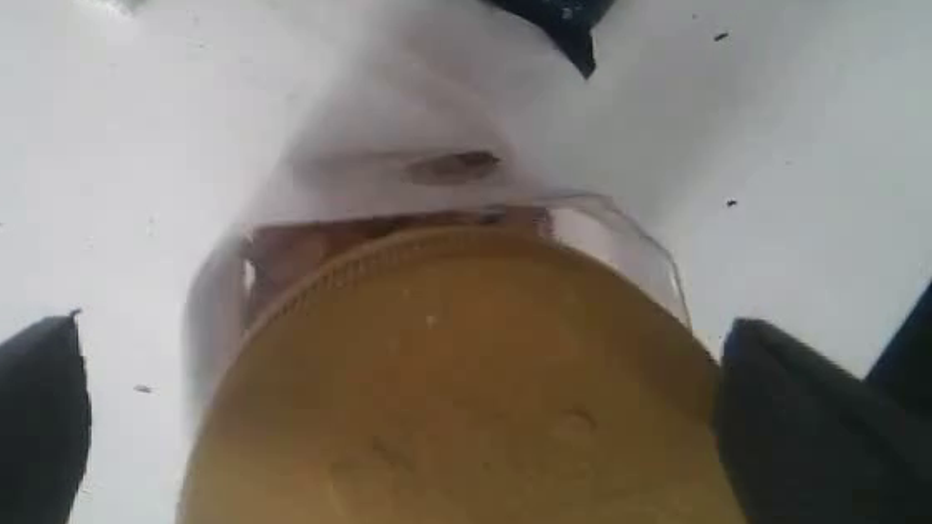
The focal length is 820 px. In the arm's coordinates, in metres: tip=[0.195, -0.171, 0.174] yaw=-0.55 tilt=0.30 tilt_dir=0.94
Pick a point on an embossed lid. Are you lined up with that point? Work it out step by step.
Embossed lid: at (463, 411)
Spot straight below the gripper: (409, 377)
Offset right in the picture ≈ 0.008 m
Offset up in the picture ≈ -0.005 m
Picture right, in the arm's axes = (cos(yaw), sin(yaw)) = (cos(-0.55), sin(-0.55)) = (0.853, -0.523)
Picture up, in the arm's axes = (-sin(yaw), cos(yaw)) = (0.523, 0.853)
Move = offset right × picture right + offset up × picture up = 0.008 × (0.853, -0.523) + (-0.005) × (0.523, 0.853) = (0.004, -0.008) m
New position = tip + move = (0.195, -0.171) + (0.004, -0.008) = (0.199, -0.179) m
Distance to move = √(0.004² + (-0.008)²) = 0.009 m
Lined up (within 0.02 m)? 0.009 < 0.02, so yes
